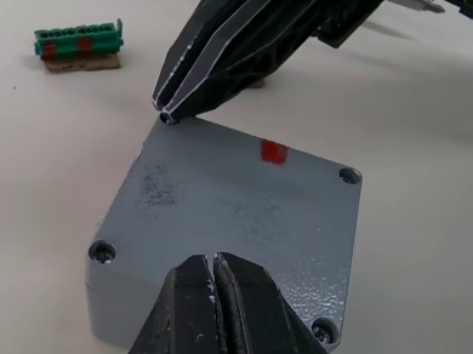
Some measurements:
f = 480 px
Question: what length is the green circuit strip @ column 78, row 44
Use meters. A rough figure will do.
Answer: Approximately 0.05 m.

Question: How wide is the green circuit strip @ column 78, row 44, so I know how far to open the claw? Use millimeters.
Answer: That'd be about 15 mm.

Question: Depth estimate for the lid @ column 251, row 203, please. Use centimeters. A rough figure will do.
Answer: Estimated at 15 cm.

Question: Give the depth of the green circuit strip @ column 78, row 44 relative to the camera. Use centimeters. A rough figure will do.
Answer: That's 24 cm.

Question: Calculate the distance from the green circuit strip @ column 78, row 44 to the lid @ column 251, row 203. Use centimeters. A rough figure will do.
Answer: Somewhere around 15 cm.

